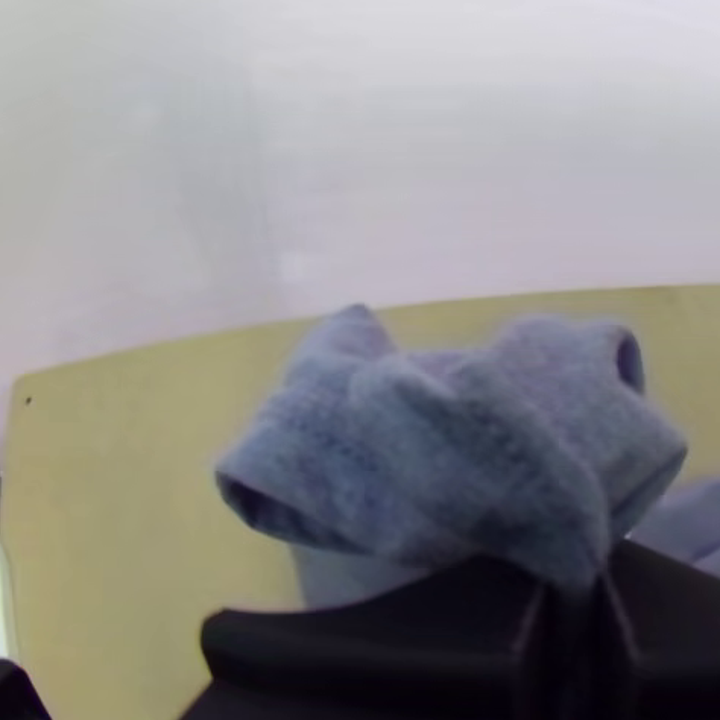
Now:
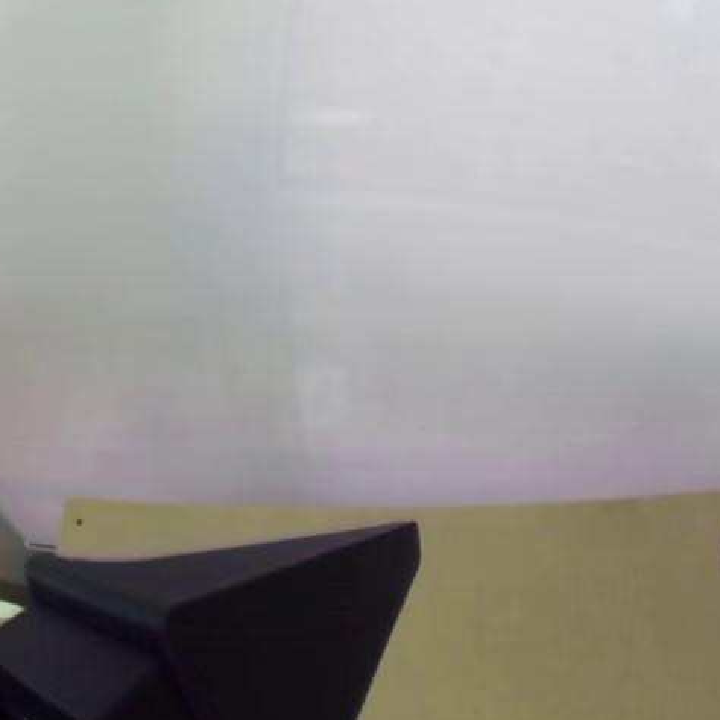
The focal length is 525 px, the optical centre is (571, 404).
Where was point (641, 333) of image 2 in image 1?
[665, 103]
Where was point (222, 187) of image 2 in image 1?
out of view
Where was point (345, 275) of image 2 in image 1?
[325, 39]
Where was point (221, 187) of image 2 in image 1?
out of view
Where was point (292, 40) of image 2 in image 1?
out of view
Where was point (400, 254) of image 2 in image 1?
[391, 7]
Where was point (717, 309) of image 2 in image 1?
out of view
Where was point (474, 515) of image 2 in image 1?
[489, 306]
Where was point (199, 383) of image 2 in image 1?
[156, 208]
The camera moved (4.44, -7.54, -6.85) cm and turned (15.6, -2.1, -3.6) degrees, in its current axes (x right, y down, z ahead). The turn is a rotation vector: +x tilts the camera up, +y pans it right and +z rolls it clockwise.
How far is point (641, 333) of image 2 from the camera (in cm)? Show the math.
Same point in image 1: (665, 103)
Lens distortion: too large to triangulate
Depth by eye ≈ 55.6 cm
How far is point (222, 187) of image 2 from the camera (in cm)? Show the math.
Same point in image 1: out of view, so can't triangulate
Depth by eye ≈ 31.6 cm
